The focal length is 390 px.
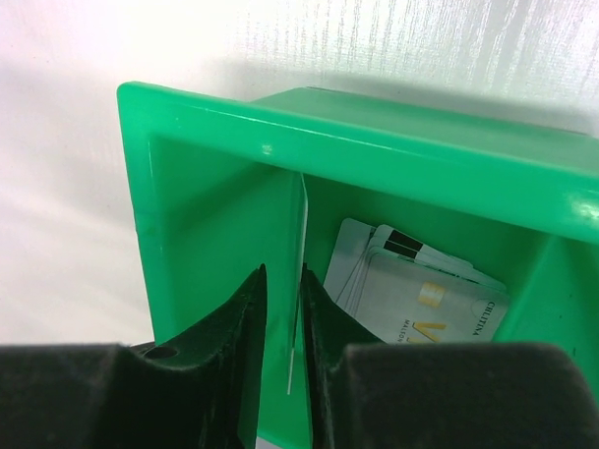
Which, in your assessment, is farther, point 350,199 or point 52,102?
point 52,102

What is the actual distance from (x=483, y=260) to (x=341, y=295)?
0.062 meters

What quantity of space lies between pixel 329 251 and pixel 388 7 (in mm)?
95

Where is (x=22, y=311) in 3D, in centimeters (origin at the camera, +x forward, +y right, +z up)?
(33.8, -24.7, -7.8)

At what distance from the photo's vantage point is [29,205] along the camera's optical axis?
261 millimetres

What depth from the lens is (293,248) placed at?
0.169m

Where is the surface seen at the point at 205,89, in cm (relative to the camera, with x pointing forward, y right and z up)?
(16.6, -4.1, 5.8)

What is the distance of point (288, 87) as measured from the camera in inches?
5.90

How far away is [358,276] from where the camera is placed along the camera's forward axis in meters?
0.168

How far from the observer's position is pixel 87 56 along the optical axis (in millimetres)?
185

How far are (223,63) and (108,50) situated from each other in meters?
0.064

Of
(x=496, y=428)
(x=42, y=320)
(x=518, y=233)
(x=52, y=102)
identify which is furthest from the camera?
(x=42, y=320)

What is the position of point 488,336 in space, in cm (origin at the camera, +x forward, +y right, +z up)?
(15.4, 7.6, -4.5)

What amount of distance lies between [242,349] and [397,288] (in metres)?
0.086

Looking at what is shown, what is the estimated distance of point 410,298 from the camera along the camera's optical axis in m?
0.164

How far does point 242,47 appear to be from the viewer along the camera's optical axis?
151 millimetres

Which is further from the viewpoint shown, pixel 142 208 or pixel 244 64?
pixel 244 64

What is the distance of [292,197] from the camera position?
0.156 metres

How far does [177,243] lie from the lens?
0.345 feet

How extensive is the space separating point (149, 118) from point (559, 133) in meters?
0.114

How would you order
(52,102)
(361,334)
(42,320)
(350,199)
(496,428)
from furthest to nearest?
(42,320)
(52,102)
(350,199)
(361,334)
(496,428)

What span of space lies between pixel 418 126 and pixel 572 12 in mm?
55

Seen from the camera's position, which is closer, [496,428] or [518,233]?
[496,428]
